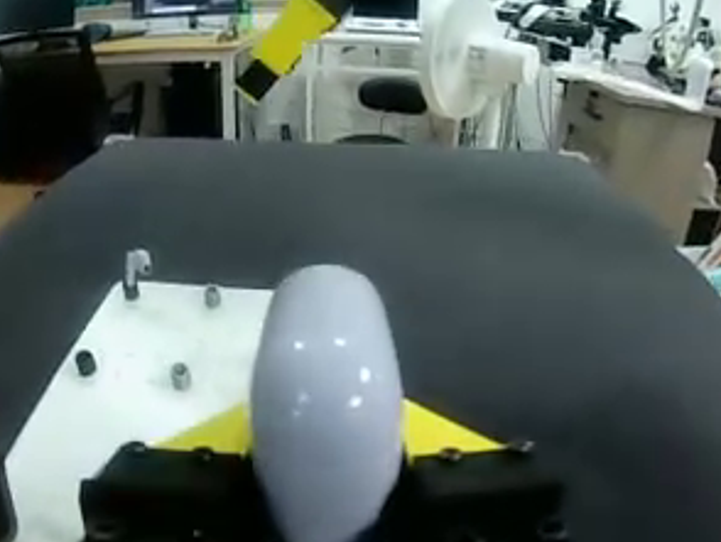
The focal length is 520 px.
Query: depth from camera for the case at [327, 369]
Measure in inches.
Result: 3.5
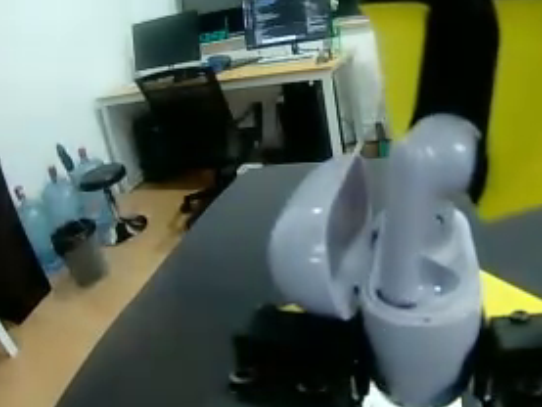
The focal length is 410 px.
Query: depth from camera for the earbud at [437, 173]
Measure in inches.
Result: 2.4
